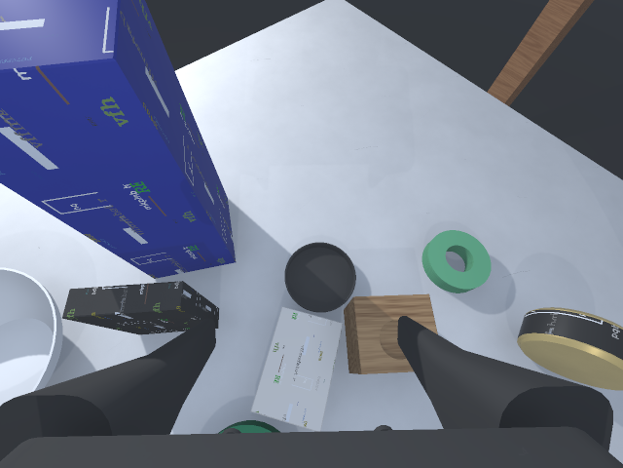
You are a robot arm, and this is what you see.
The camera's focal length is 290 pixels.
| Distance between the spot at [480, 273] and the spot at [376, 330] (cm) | 15.6 |
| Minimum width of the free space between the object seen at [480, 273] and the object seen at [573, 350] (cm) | 4.6 |
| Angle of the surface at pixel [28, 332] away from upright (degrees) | 90 |
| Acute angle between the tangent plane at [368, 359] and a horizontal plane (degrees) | 0 |
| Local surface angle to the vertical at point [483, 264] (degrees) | 90 |
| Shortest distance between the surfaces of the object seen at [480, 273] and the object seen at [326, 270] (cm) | 8.4 |
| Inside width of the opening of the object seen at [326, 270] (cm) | 7.7 |
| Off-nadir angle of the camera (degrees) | 25 |
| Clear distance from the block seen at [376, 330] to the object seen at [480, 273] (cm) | 4.6 |
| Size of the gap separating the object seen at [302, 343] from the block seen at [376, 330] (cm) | 0.5 |
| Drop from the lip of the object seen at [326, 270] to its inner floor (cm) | 1.0 |
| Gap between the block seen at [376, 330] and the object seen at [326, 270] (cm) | 0.4 |
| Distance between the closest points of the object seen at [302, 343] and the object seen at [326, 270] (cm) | 0.5 |
